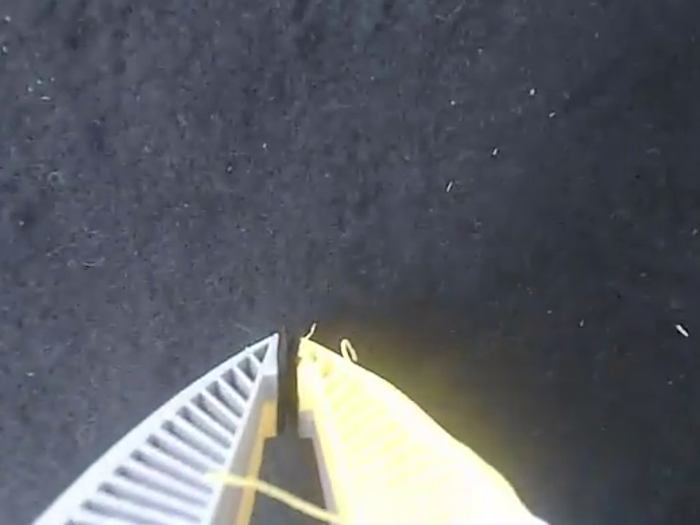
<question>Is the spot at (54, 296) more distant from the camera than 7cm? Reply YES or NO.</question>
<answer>YES</answer>
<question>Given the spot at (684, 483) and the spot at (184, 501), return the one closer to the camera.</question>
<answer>spot at (184, 501)</answer>
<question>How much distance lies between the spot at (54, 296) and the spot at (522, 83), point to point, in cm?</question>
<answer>12.5</answer>
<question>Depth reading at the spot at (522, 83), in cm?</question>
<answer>14.6</answer>
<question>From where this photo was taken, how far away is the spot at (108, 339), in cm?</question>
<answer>15.0</answer>
